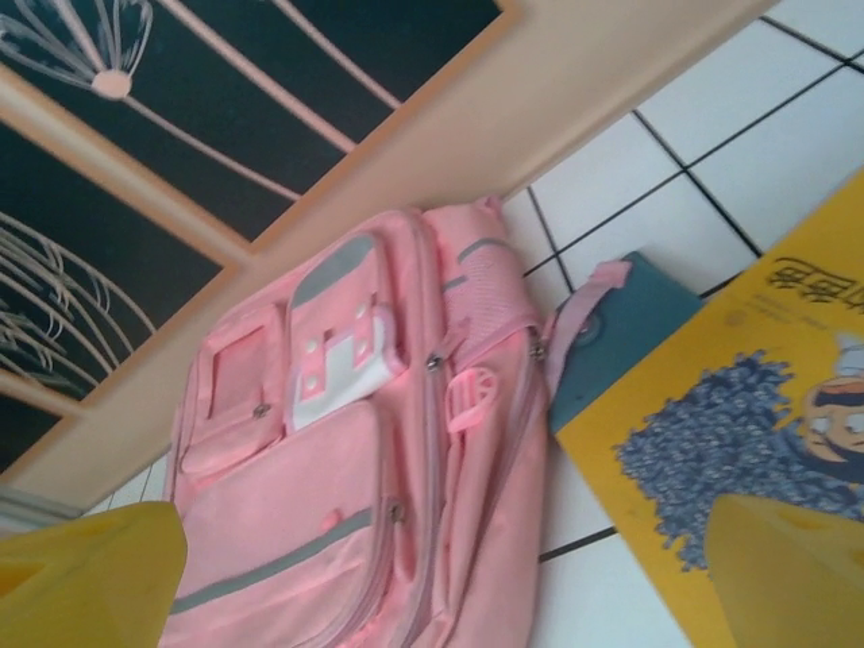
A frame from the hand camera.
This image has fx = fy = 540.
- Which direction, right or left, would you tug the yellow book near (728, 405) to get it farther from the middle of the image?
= right
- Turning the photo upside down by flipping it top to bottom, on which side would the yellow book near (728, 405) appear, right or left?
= right
